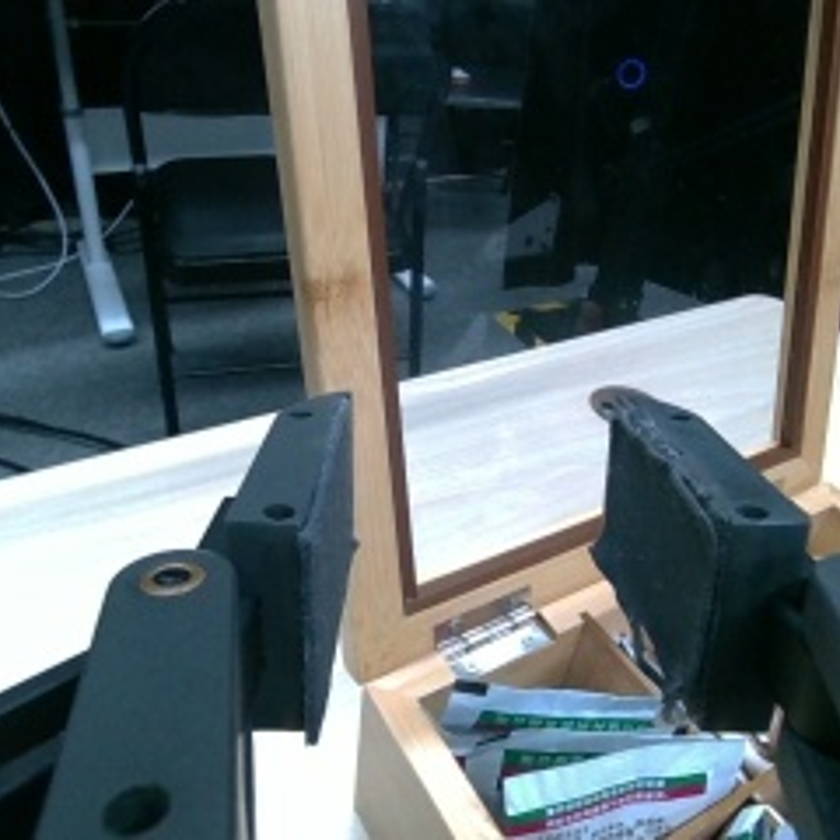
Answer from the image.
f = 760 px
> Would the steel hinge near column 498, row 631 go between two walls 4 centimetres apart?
Yes.
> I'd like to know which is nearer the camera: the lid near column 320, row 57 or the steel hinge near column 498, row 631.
The lid is in front.
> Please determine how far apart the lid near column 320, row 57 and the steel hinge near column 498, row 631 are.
Just about 17.8 centimetres.
